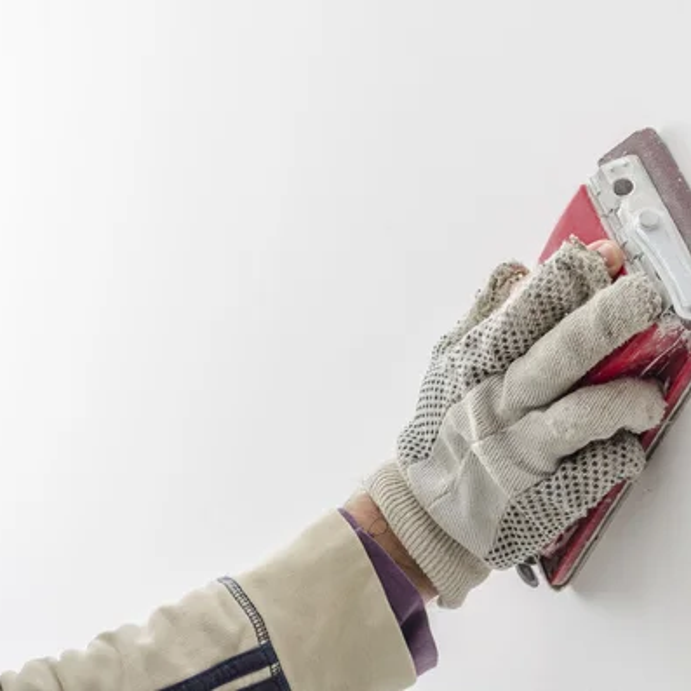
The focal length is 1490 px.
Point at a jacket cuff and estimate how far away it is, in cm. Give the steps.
Position in the image: (401, 601)
Edges: (343, 509), (434, 665)
Apparent span = sqrt((434 - 343)^2 + (665 - 509)^2) = 181 px
Actual span: about 9.2 cm
Distance from the camera = focal length * actual span / apparent span = 1490 * 9.2 / 181 = 75.7 cm
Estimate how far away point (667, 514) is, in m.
0.739
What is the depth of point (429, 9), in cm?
84.9
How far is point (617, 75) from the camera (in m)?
0.750
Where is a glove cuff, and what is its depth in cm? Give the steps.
Position in the image: (425, 538)
Edges: (375, 472), (467, 594)
Apparent span = sqrt((467 - 375)^2 + (594 - 472)^2) = 153 px
Actual span: about 7.9 cm
Distance from the camera = focal length * actual span / apparent span = 1490 * 7.9 / 153 = 76.9 cm
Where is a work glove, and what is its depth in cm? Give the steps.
Position in the image: (521, 420)
Edges: (430, 580), (604, 263)
Apparent span = sqrt((604 - 430)^2 + (580 - 263)^2) = 362 px
Actual span: about 17.4 cm
Distance from the camera = focal length * actual span / apparent span = 1490 * 17.4 / 362 = 71.6 cm
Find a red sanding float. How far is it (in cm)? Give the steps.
Position in the image: (684, 282)
Edges: (570, 582), (657, 133)
Apparent span = sqrt((657 - 570)^2 + (582 - 133)^2) = 457 px
Actual span: about 21.8 cm
Distance from the camera = focal length * actual span / apparent span = 1490 * 21.8 / 457 = 71.1 cm
